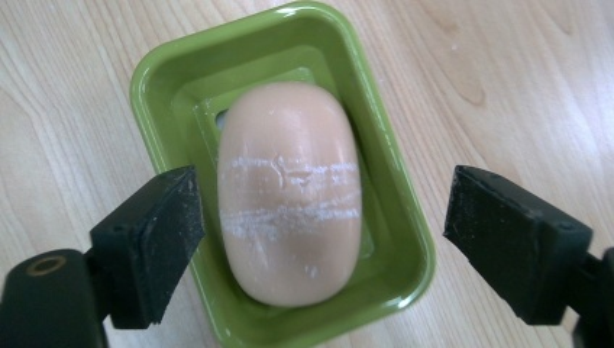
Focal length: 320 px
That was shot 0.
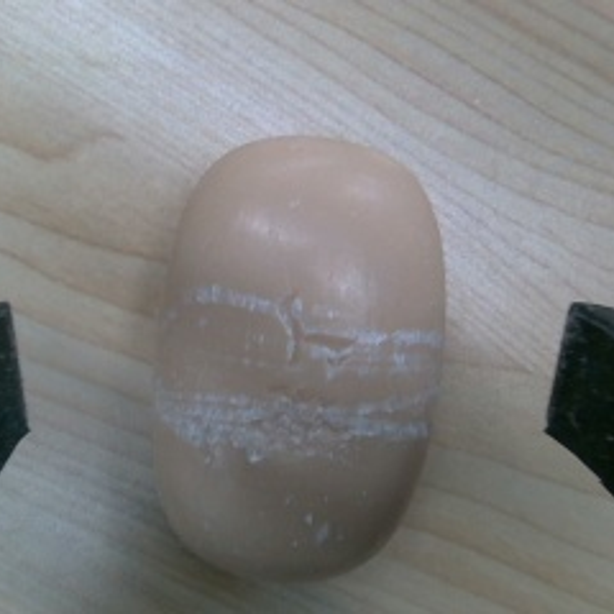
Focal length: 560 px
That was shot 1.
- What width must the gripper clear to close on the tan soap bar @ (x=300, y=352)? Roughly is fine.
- roughly 5cm
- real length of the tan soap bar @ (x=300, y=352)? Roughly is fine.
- roughly 9cm
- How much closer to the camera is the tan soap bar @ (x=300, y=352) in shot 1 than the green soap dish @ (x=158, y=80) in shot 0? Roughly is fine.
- 2cm
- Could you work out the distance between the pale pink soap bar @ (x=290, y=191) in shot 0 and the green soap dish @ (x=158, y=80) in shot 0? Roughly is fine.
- roughly 7cm
